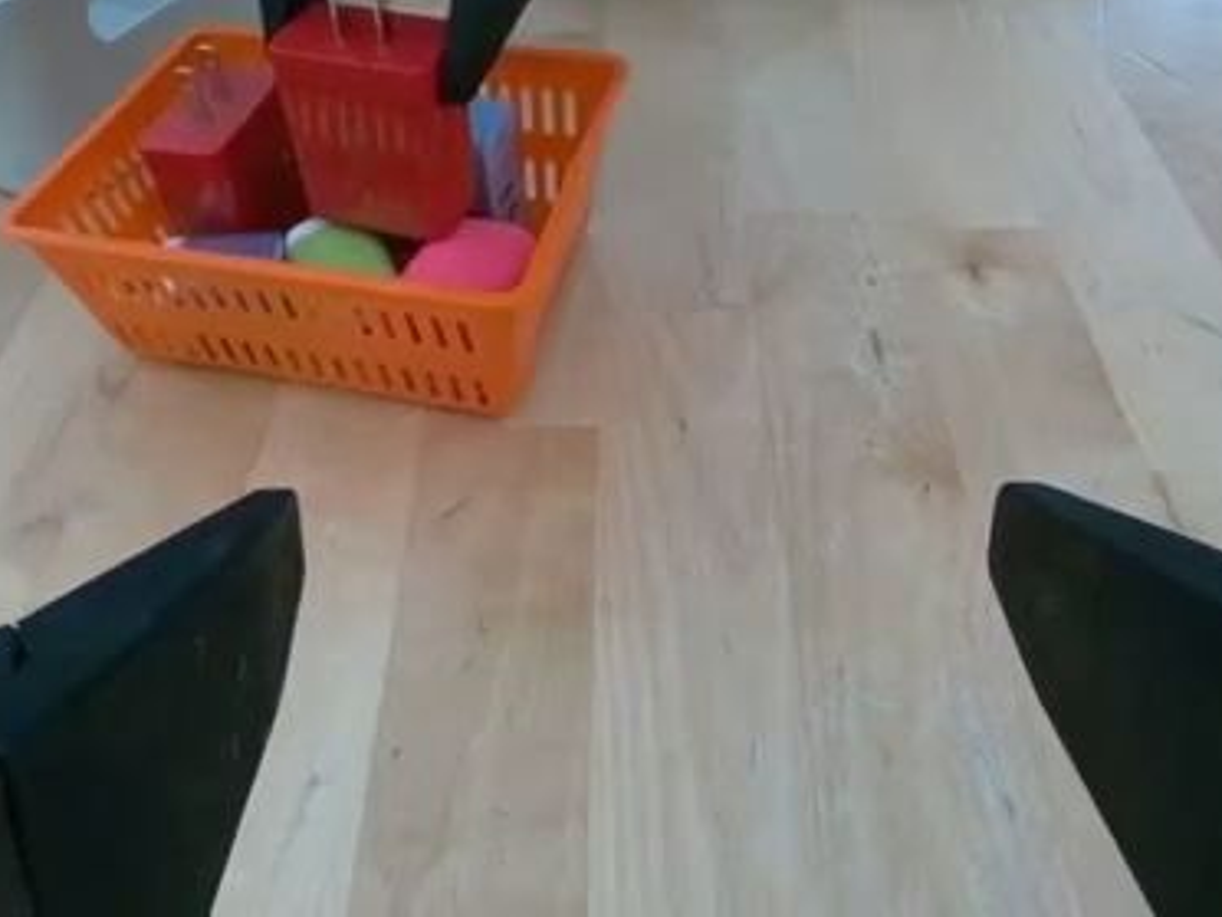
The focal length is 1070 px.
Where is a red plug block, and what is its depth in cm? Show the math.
Position in the image: (379, 133)
Edges: (350, 10), (404, 237)
Apparent size = √((404 - 350)² + (237 - 10)²) = 233 px
Actual size ≈ 6.5 cm
Depth = focal length · actual size / apparent size = 1070 · 6.5 / 233 = 29.8 cm
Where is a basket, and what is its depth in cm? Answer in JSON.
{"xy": [297, 323], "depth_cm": 28.6}
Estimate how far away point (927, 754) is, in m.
0.221
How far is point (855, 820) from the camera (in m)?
0.212
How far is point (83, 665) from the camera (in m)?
0.069
